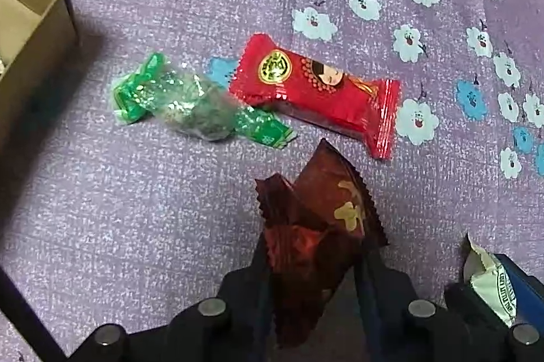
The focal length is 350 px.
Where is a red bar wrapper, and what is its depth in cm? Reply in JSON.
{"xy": [318, 92], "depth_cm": 12.9}
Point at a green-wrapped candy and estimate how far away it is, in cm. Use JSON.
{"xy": [197, 107], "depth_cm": 11.3}
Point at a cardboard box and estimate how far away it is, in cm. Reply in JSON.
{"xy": [52, 22], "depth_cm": 8.8}
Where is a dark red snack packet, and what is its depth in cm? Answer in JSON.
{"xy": [324, 214], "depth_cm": 11.2}
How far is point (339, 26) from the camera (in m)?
0.157
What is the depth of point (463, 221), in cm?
16.1
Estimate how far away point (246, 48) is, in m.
0.135
